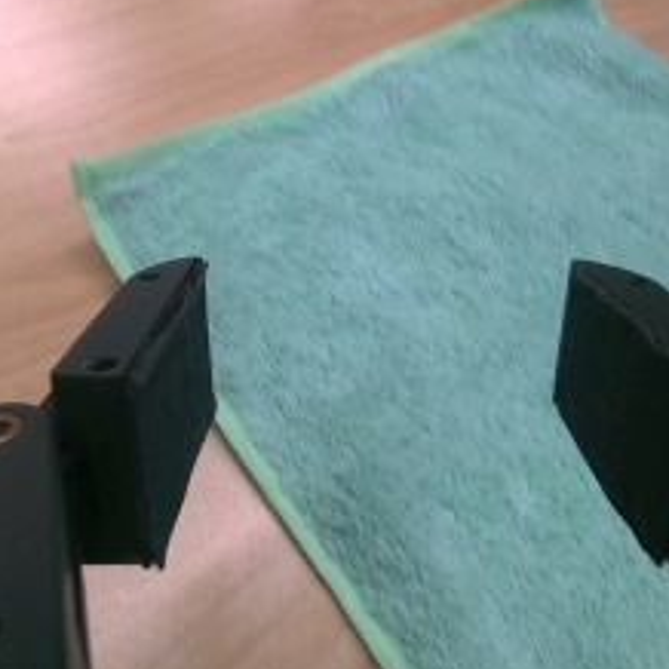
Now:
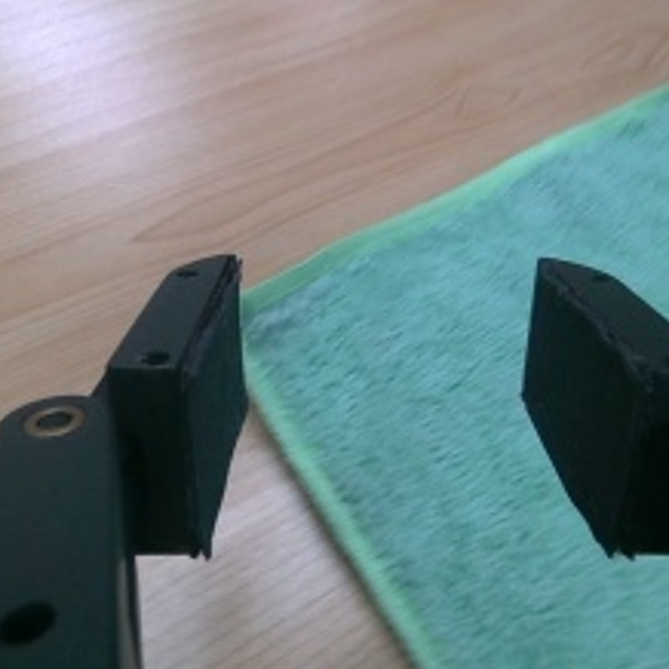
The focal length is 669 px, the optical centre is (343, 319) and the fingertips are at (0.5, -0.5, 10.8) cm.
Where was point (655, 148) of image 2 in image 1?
[484, 60]
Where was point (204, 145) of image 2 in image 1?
[80, 61]
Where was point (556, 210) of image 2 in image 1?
[390, 109]
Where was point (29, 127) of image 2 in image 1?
out of view
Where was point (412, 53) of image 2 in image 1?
out of view
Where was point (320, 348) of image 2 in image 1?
[166, 214]
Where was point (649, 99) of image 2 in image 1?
[479, 18]
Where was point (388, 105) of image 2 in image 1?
[249, 27]
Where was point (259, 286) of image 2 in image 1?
[106, 158]
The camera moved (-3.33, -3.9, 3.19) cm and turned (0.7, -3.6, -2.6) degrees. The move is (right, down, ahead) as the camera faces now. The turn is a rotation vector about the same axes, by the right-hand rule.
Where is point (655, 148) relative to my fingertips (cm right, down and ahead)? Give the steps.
In image 1: (484, 60)
Lens distortion: small
Corrected for the turn = (484, 60) rotated by (-0.7, 3.6, 2.6) degrees = (539, 73)
Shift in x = 539 - 655 = -116 px
Pixels from centre = 539 - 343 = 196 px
Depth = (focal length * move right - pixels from centre * move ahead) / shift = (669 * (-3.33) - 196 * 3.19) / (-116) = (-2227.77 - 625.24) / (-116) = -2853.01 / (-116) = 24.6 cm
Right of the camera = (x - centre x) * depth / focal length = (655 - 343) * 24.6 / 669 = 11.5 cm
Down from the camera = (y - centre y) * depth / focal length = (148 - 319) * 24.6 / 669 = -6.3 cm
From the fingertips = (right, down, depth) - fingertips = (11.5, -6.3, 24.6) - (0.5, -0.5, 10.8) = (11.0, -5.8, 13.8) cm
Would the fingertips close on that exact spot? no
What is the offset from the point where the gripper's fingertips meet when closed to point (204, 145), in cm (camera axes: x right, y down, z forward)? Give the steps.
In image 1: (80, 61)
Lens distortion: small
Corrected for the turn = (80, 61) rotated by (-0.7, 3.6, 2.6) degrees = (140, 65)
Shift in y = 65 - 145 = -80 px
Pixels from centre = 65 - 319 = -254 px
Depth = (focal length * move down - pixels from centre * move ahead) / shift = (669 * (-3.9) - (-254) * 3.19) / (-80) = (-2609.1 - (-810.26)) / (-80) = -1798.84 / (-80) = 22.5 cm
Right of the camera = (x - centre x) * depth / focal length = (204 - 343) * 22.5 / 669 = -4.7 cm
Down from the camera = (y - centre y) * depth / focal length = (145 - 319) * 22.5 / 669 = -5.9 cm
From the fingertips = (right, down, depth) - fingertips = (-4.7, -5.9, 22.5) - (0.5, -0.5, 10.8) = (-5.2, -5.4, 11.7) cm
Would the fingertips close on that exact spot? no
